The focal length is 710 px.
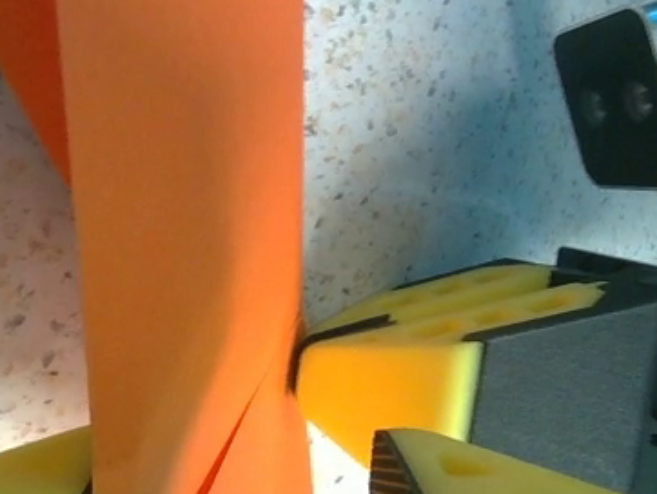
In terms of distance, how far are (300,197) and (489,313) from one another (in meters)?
0.045

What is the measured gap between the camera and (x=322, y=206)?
0.163 m

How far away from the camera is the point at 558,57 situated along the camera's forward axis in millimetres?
184

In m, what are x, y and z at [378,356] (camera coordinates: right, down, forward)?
(0.009, 0.021, 0.141)

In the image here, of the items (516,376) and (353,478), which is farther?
(353,478)

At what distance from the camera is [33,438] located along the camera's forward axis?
11.9 centimetres

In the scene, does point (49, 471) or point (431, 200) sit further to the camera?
point (431, 200)

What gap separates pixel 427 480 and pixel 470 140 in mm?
142

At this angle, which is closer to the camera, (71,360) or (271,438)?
(71,360)

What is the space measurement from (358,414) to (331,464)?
0.050 meters

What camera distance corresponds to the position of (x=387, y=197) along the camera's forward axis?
181mm

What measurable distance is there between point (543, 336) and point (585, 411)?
0.016m

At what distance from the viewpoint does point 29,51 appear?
0.100 m

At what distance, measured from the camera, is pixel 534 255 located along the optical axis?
9.98 inches

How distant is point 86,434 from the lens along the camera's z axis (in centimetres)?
8.3

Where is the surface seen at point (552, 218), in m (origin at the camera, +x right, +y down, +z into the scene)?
(0.078, -0.010, 0.258)

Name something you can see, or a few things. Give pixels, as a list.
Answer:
- creased bright orange paper sheet (182,129)

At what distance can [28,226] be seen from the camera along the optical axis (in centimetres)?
10.9
